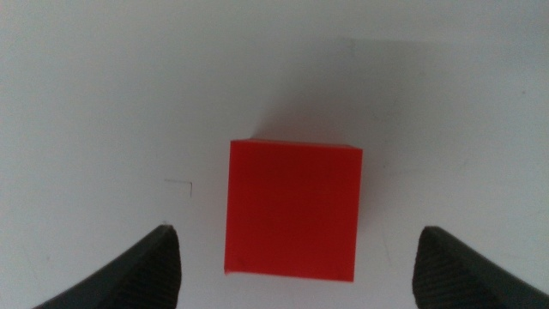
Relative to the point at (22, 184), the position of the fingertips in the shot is lower.
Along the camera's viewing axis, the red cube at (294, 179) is 6 in out.
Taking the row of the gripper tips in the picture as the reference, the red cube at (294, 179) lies above it.
